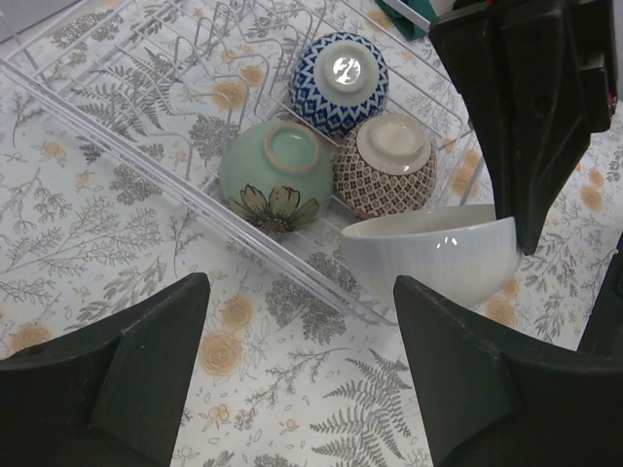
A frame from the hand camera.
### Sideways distance, fingertips to the brown patterned bowl near (385,160)? Answer in inches.
right by 3.1 inches

### Is the rack near (221,53) to your left, gripper-wise? (yes/no)
yes

### How far are the pincers' tips from the mint green bowl near (275,170)? Answer in inches.
8.1 inches

### How far off are the gripper fingertips from the blue-and-white patterned bowl near (341,78)? Answer in inches.
12.0 inches

### How far should the end effector advance along its axis to be level with the rack near (221,53)? Answer in inches.
15.1 inches

